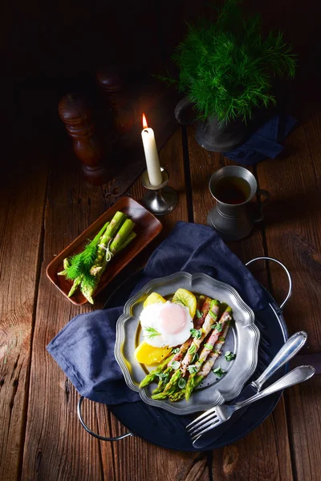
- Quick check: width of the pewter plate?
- 0.231 meters
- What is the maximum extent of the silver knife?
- 0.240 meters
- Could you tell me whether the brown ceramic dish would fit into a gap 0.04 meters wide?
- No
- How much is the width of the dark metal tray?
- 0.331 meters
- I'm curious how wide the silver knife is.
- 0.018 meters
